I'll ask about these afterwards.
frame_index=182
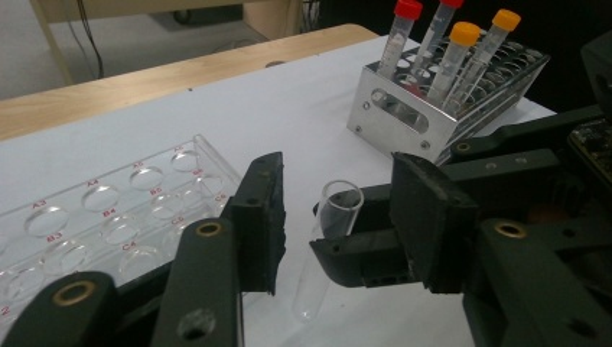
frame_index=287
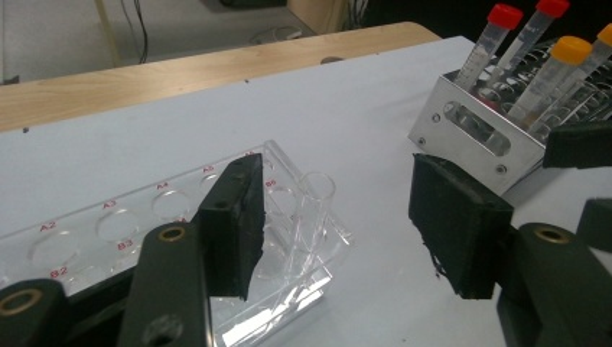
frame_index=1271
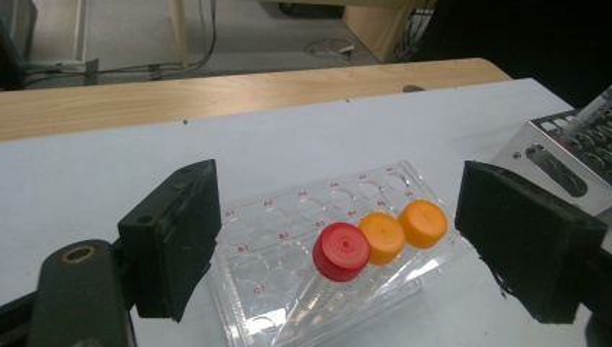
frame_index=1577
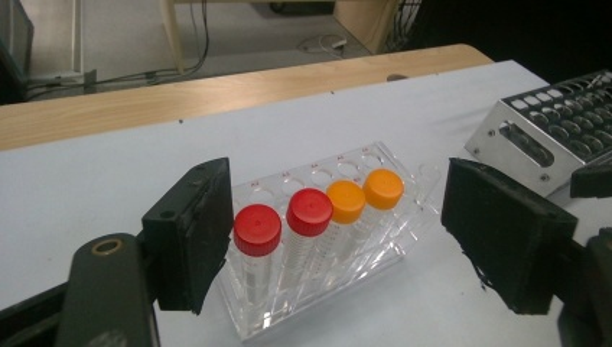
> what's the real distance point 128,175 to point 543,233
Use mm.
~314 mm
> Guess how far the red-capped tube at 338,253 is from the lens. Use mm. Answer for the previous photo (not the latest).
~116 mm
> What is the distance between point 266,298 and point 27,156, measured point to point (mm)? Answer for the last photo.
~278 mm
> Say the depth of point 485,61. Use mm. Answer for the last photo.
~612 mm
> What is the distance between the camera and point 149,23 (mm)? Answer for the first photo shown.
~2051 mm
